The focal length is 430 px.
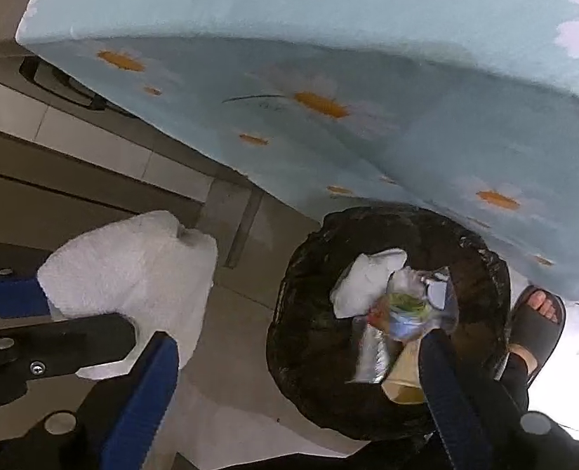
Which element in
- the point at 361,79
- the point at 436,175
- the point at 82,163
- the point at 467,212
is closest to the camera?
the point at 361,79

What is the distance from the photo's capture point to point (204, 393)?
1110 millimetres

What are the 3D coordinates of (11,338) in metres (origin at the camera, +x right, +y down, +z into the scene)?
(-0.092, 0.034, 0.118)

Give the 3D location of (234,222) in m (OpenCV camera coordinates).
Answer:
(-0.146, -0.032, 1.128)

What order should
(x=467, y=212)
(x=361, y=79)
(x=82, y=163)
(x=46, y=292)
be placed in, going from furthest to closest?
(x=82, y=163) → (x=467, y=212) → (x=46, y=292) → (x=361, y=79)

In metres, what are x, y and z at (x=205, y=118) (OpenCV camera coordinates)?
(-0.056, -0.077, 0.276)

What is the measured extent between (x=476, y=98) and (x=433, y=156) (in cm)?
6.7

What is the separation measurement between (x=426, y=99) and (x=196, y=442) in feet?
3.959

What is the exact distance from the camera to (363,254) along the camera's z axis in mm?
490

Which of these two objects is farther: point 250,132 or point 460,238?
point 460,238

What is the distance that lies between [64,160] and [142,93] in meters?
0.627

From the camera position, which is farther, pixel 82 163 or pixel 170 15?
pixel 82 163

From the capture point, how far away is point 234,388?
1.068 meters

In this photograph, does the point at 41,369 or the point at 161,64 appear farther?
the point at 161,64

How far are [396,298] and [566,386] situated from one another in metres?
0.586

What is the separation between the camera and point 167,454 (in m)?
1.141

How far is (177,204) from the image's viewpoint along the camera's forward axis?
1.092m

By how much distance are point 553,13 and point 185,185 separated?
1071 mm

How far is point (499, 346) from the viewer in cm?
36.0

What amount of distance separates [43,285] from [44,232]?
0.743 metres

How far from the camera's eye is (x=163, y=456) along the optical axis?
1148 millimetres

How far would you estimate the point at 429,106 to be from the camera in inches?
4.69

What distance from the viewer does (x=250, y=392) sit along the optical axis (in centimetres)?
104.6
